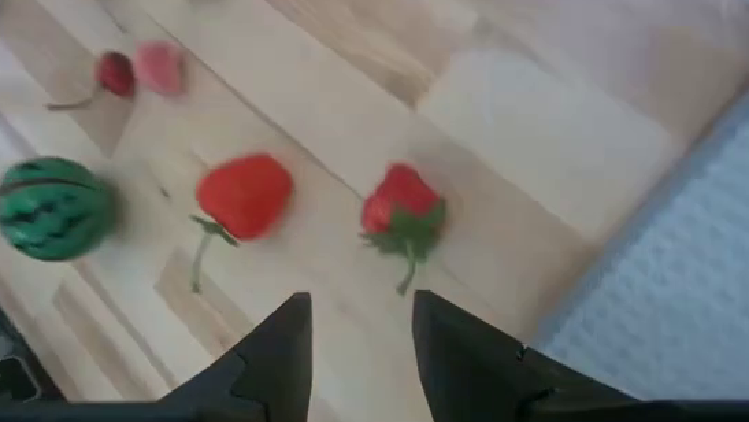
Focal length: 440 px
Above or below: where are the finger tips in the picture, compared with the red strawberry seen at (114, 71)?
below
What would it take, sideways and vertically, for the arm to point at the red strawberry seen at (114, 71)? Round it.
13cm left, then 5cm up
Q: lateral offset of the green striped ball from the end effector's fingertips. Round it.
16cm left
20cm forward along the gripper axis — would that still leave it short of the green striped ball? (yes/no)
no
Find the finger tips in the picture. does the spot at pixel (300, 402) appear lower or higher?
lower
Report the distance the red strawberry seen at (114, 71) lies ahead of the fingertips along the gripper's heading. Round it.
17cm
